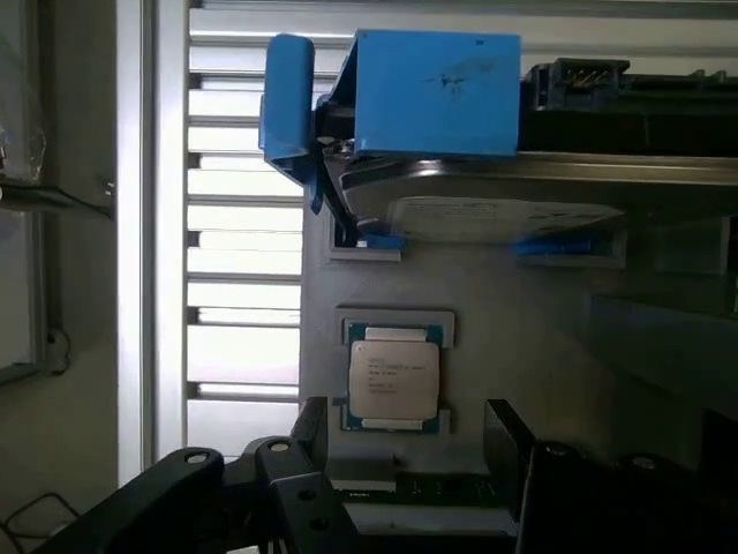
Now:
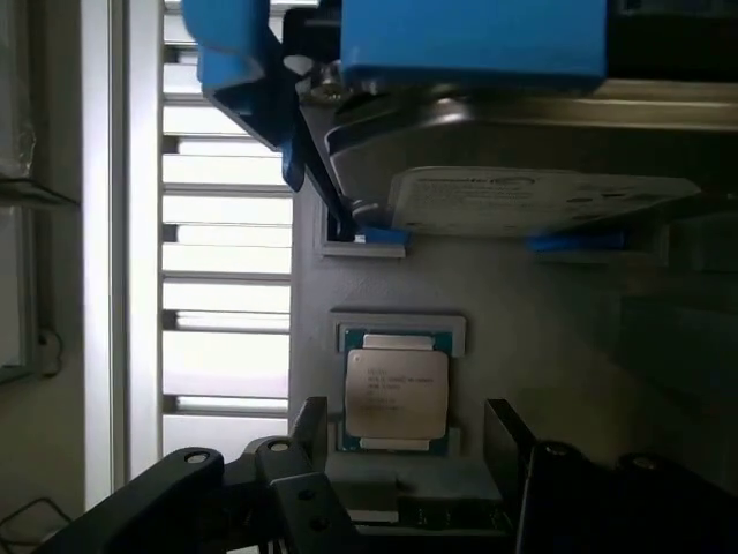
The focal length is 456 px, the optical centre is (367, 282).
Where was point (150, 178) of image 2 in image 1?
[176, 190]
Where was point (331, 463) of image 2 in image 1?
[337, 441]
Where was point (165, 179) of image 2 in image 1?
[190, 191]
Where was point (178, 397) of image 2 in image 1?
[200, 384]
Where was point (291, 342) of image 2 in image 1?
[301, 335]
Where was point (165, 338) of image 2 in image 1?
[189, 332]
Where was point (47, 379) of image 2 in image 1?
[55, 376]
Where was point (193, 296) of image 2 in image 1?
[215, 294]
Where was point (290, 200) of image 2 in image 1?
[300, 209]
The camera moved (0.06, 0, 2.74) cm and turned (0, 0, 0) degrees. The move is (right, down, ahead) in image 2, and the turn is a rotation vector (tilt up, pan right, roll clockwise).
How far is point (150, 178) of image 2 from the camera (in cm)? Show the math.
In image 1: (176, 190)
Lens distortion: small
Without the rotation = (176, 190) rotated by (0, 0, 0) degrees = (176, 190)
Shift in x = 176 − 150 = 26 px
Pixels from centre = 176 − 367 = -191 px
Depth = (focal length × move right − pixels from centre × move ahead) ÷ shift = (456 × 0.06 − (-191) × 2.74) ÷ 26 = (27.36 − (-523.34)) ÷ 26 = 550.7 ÷ 26 = 21.2 cm
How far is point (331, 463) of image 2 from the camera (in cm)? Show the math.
In image 1: (337, 441)
Lens distortion: small
Without the rotation = (337, 441) rotated by (0, 0, 0) degrees = (337, 441)
Shift in y = 441 − 463 = -22 px
Pixels from centre = 441 − 282 = 159 px
Depth = (focal length × move down − pixels from centre × move ahead) ÷ shift = (456 × 0 − 159 × 2.74) ÷ (-22) = (0 − 435.66) ÷ (-22) = -435.66 ÷ (-22) = 19.8 cm
